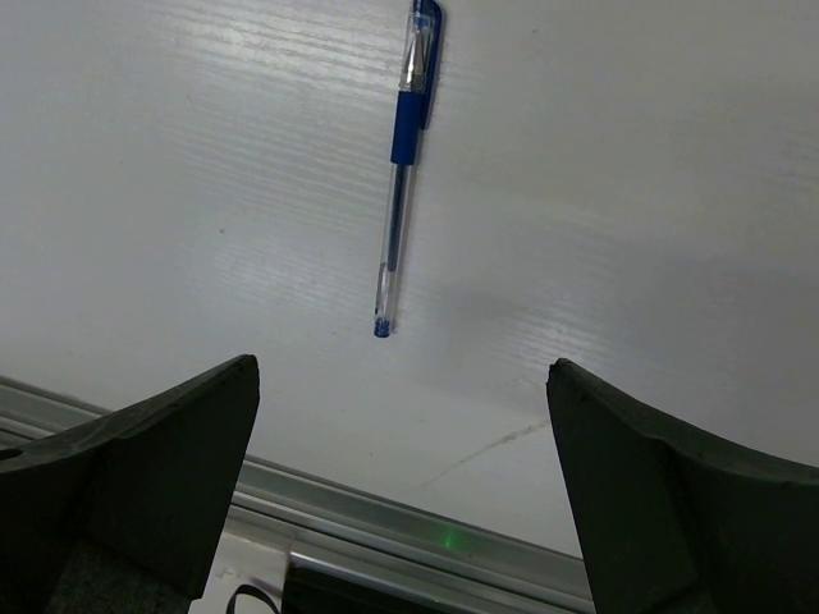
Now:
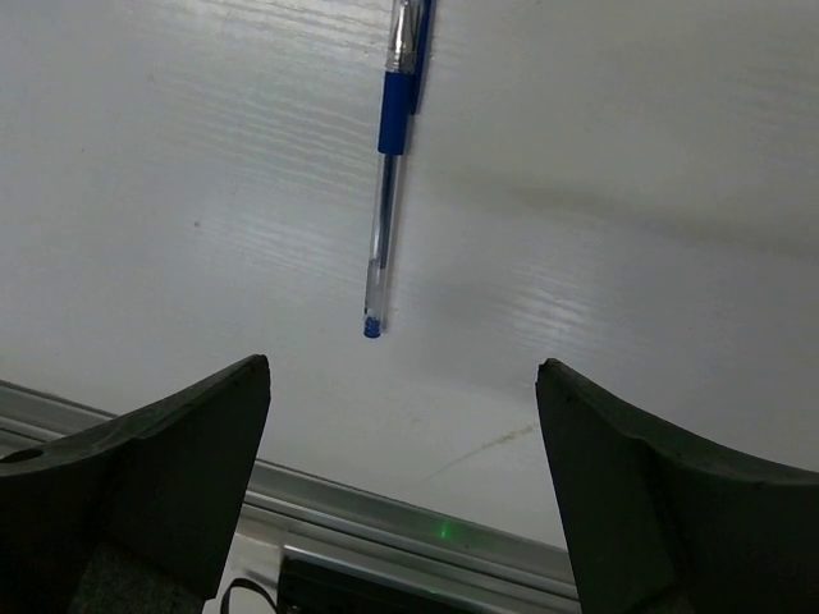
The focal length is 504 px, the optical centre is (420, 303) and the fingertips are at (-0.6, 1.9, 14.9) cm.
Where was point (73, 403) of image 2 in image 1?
[81, 404]
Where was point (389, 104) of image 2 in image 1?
[401, 119]
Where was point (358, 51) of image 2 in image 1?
[375, 74]
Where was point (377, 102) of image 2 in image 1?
[391, 118]
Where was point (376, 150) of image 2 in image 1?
[389, 161]
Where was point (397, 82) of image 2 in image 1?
[409, 100]
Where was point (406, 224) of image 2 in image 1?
[416, 230]
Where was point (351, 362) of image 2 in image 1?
[359, 363]
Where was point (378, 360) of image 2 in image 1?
[386, 360]
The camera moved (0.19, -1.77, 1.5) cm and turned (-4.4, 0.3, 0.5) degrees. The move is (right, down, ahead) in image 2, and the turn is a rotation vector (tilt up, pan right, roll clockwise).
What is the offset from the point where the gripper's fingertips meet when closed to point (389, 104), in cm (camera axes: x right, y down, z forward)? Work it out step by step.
Match in image 1: (401, 119)
Lens distortion: small
Corrected for the turn = (401, 119) rotated by (4.4, -0.3, -0.5) degrees = (396, 74)
Parallax in y = 74 - 104 = -30 px
Pixels from centre = 74 - 303 = -229 px
Depth = (focal length × move down - pixels from centre × move ahead) / parallax = (504 × (-1.77) - (-229) × 1.5) / (-30) = (-892.08 - (-343.5)) / (-30) = -548.58 / (-30) = 18.3 cm
Right of the camera = (x - centre x) × depth / focal length = (389 - 420) × 18.3 / 504 = -1.1 cm
Down from the camera = (y - centre y) × depth / focal length = (104 - 303) × 18.3 / 504 = -7.2 cm
From the fingertips = (right, down, depth) - fingertips = (-1.1, -7.2, 18.3) - (-0.6, 1.9, 14.9) = (-0.5, -9.1, 3.4) cm
Between the fingers? no
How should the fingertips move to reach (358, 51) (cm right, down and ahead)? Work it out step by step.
Match in image 1: (375, 74)
Lens distortion: small
Corrected for the turn = (375, 74) rotated by (4.4, -0.3, -0.5) degrees = (368, 26)
Parallax in y = 26 - 51 = -25 px
Pixels from centre = 26 - 303 = -277 px
Depth = (focal length × move down - pixels from centre × move ahead) / parallax = (504 × (-1.77) - (-277) × 1.5) / (-25) = (-892.08 - (-415.5)) / (-25) = -476.58 / (-25) = 19.1 cm
Right of the camera = (x - centre x) × depth / focal length = (358 - 420) × 19.1 / 504 = -2.3 cm
Down from the camera = (y - centre y) × depth / focal length = (51 - 303) × 19.1 / 504 = -9.6 cm
From the fingertips = (right, down, depth) - fingertips = (-2.3, -9.6, 19.1) - (-0.6, 1.9, 14.9) = (-1.7, -11.5, 4.2) cm
Between the fingers? no
